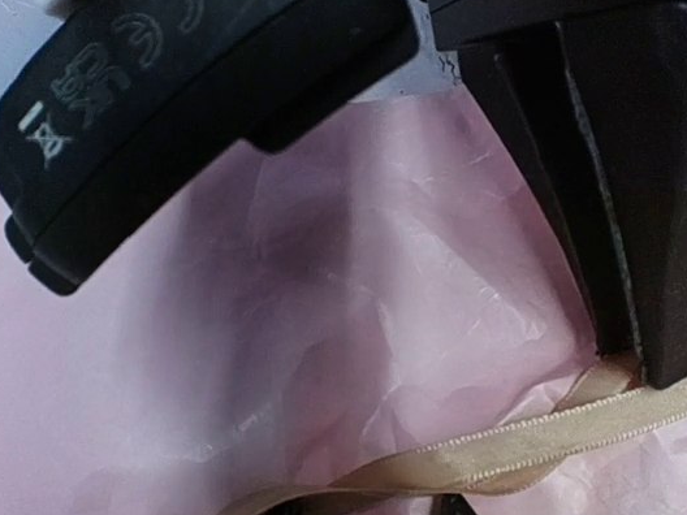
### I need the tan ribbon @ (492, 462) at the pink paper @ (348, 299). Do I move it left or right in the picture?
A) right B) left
B

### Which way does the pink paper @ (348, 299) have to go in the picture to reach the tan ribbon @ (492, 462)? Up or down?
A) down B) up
A

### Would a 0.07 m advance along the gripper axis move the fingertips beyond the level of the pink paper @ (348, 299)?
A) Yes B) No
A

